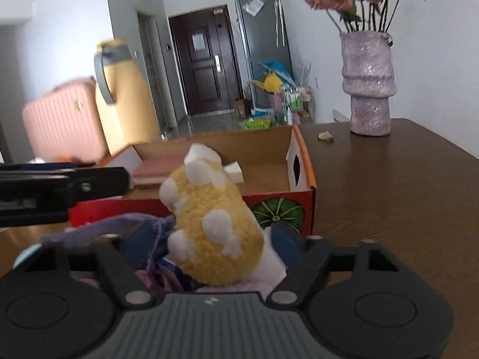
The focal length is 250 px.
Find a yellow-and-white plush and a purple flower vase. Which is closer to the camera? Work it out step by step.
Yellow-and-white plush: pixel (218, 245), depth ≈ 14.2 cm
Purple flower vase: pixel (368, 70), depth ≈ 42.9 cm
Comparison: 14.2 < 42.9
Closer to the camera: yellow-and-white plush
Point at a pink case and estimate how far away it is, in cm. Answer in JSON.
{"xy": [62, 123], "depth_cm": 60.9}
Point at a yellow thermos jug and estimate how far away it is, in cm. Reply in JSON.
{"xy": [125, 105], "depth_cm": 53.2}
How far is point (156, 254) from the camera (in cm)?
18.0
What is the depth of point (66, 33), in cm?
249.3
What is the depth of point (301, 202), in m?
0.219
